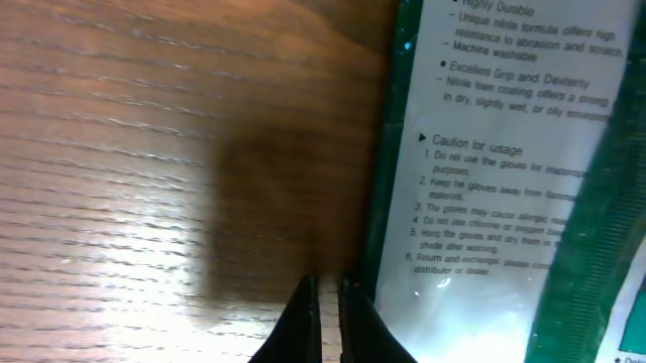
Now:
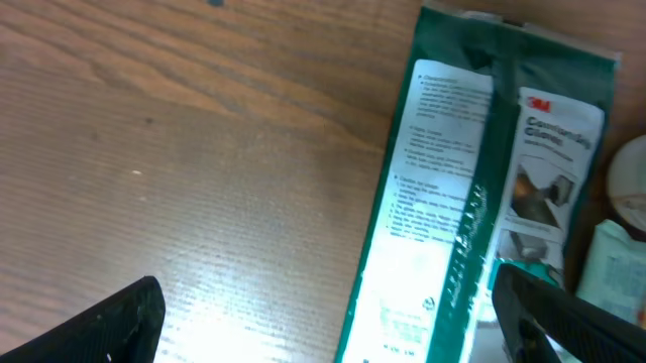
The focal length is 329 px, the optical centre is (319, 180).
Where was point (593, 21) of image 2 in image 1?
out of view
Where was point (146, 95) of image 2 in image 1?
out of view
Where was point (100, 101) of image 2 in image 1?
out of view
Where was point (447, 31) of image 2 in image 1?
out of view
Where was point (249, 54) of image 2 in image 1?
out of view
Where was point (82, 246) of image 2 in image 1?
out of view
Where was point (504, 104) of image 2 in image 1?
out of view
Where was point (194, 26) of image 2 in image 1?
out of view
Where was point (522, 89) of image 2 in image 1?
out of view
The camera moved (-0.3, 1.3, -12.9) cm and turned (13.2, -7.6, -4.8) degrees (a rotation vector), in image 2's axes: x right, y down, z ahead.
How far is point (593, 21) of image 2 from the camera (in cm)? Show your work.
In image 1: out of view, so can't triangulate
Depth: about 22.5 cm
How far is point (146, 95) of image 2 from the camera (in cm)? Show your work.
In image 1: out of view, so can't triangulate
Depth: about 22.0 cm
